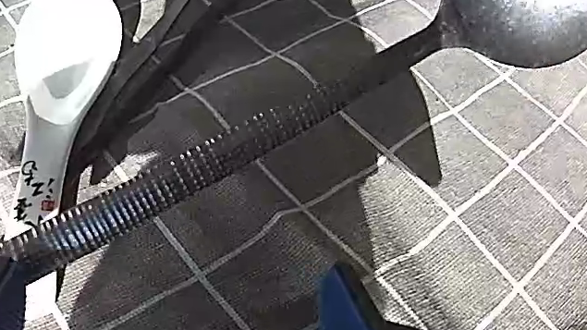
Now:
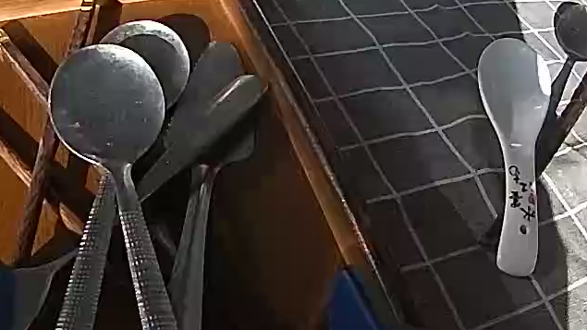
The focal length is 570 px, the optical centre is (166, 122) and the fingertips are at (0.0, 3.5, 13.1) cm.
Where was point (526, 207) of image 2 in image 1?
[35, 217]
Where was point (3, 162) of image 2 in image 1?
out of view
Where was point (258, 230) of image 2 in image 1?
out of view
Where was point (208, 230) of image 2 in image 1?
out of view
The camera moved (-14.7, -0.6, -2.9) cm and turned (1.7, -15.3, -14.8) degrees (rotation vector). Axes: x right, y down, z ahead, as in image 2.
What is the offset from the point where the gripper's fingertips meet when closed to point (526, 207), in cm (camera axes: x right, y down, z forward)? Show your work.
Match in image 1: (35, 217)
Lens distortion: too large to triangulate
Depth by eye ~ 19.5 cm
Right of the camera ~ 14.6 cm
Down from the camera ~ 3.4 cm
From the fingertips = (right, down, depth) - fingertips = (14.6, 3.4, 19.5) - (0.0, 3.5, 13.1) = (14.6, -0.1, 6.4) cm
Between the fingers? no
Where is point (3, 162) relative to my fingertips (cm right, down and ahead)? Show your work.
Match in image 1: out of view, so can't triangulate
Depth by eye ~ 22.6 cm
Right of the camera ~ -6.7 cm
Down from the camera ~ 1.6 cm
From the fingertips = (right, down, depth) - fingertips = (-6.7, 1.6, 22.6) - (0.0, 3.5, 13.1) = (-6.7, -1.9, 9.5) cm
Between the fingers? no
